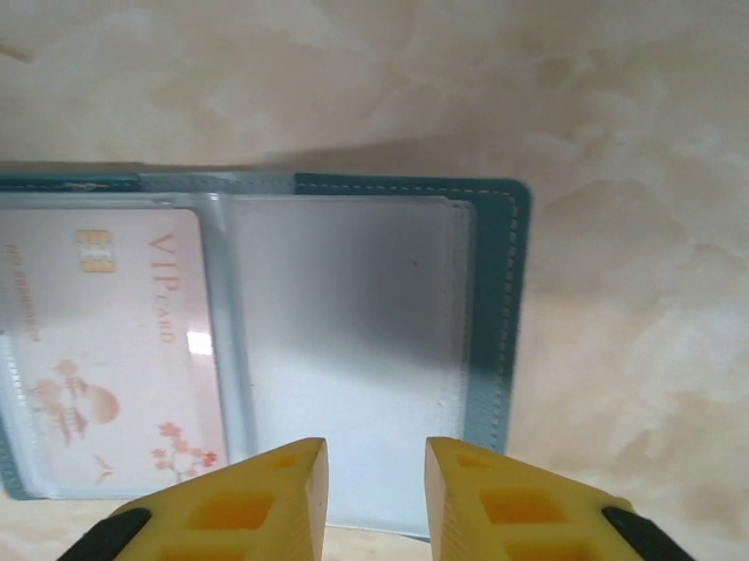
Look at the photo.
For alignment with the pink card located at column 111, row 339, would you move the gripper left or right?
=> left
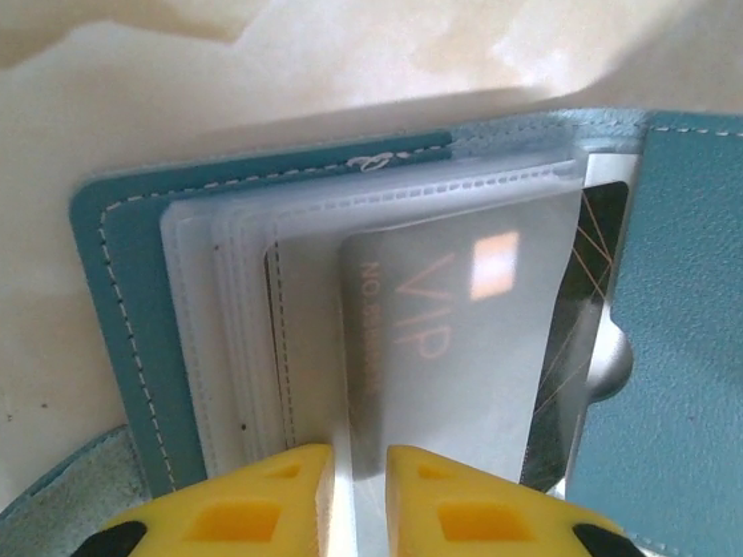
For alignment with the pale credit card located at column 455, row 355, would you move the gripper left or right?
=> right
